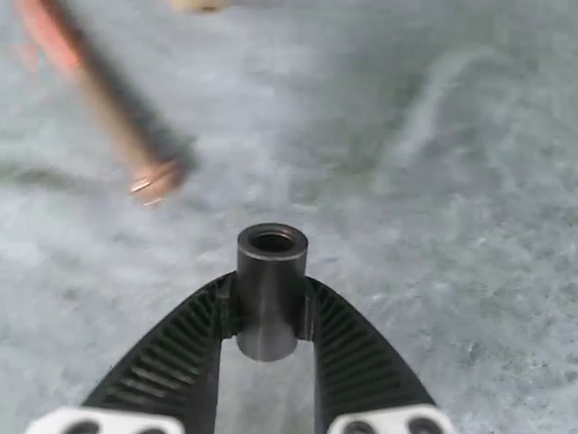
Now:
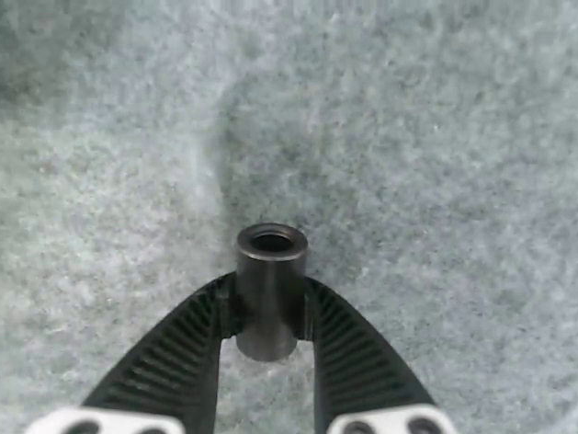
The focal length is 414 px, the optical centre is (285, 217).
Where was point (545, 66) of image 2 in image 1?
out of view
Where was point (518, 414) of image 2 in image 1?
[535, 372]
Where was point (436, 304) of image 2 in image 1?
[515, 277]
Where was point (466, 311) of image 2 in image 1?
[534, 287]
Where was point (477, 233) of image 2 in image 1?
[571, 231]
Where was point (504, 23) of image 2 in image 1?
out of view
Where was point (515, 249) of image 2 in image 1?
out of view
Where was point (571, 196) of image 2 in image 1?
out of view
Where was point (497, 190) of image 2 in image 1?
out of view
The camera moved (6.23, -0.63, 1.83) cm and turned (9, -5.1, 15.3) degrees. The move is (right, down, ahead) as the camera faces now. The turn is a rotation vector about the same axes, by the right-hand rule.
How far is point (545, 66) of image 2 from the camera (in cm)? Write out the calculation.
In image 1: out of view, so can't triangulate
Depth ≈ 11.4 cm
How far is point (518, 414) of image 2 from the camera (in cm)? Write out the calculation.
In image 1: (535, 372)
Lens distortion: small
With the camera's turn undone = (535, 372) rotated by (-9, 5.1, -15.3) degrees = (653, 375)
Disparity in x = 653 - 518 = 135 px
Pixels from centre = 653 - 285 = 368 px
Depth = (focal length * move right - pixels from centre * move ahead) / disparity = (414 * 6.23 - 368 * 1.83) / 135 = (2579.22 - 673.44) / 135 = 1905.78 / 135 = 14.1 cm
